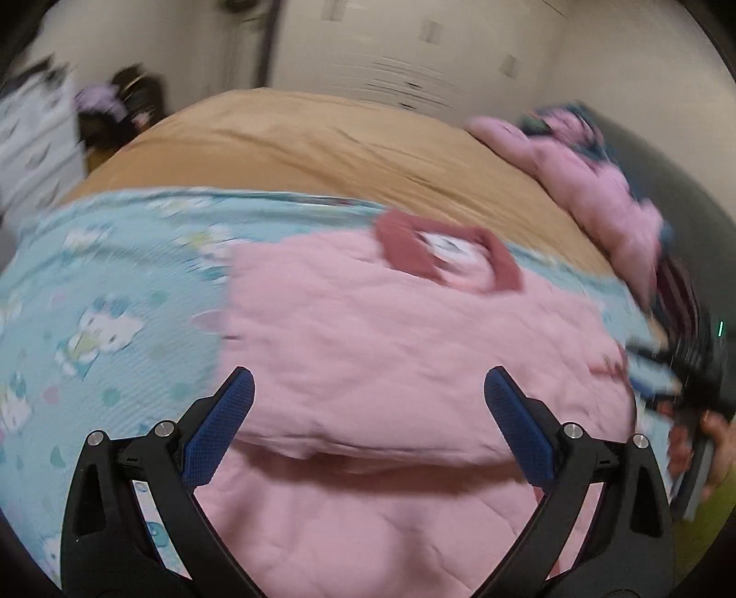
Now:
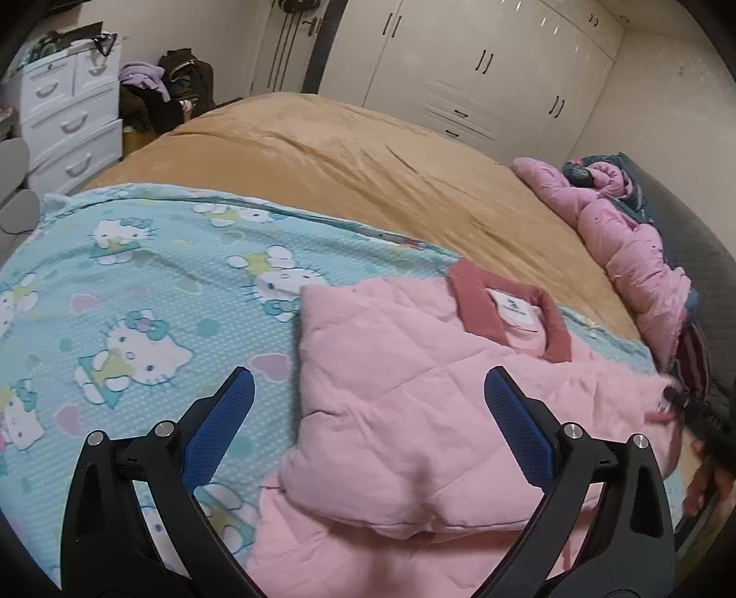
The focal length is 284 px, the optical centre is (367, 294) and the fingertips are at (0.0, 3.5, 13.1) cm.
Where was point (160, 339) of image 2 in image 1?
[120, 315]
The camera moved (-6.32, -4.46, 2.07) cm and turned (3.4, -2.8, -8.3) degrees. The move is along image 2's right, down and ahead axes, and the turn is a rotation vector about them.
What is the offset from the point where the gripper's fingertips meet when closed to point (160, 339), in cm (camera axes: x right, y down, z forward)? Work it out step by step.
In image 1: (120, 315)
Lens distortion: too large to triangulate
Estimated depth ≈ 21.0 cm
Right of the camera ≈ -19.3 cm
Down from the camera ≈ 4.3 cm
Offset = (right, down, depth) - fingertips = (-19.3, 4.3, 21.0) - (0.0, 3.5, 13.1) = (-19.3, 0.8, 7.9) cm
If I closed now, would that point be between the fingertips? no
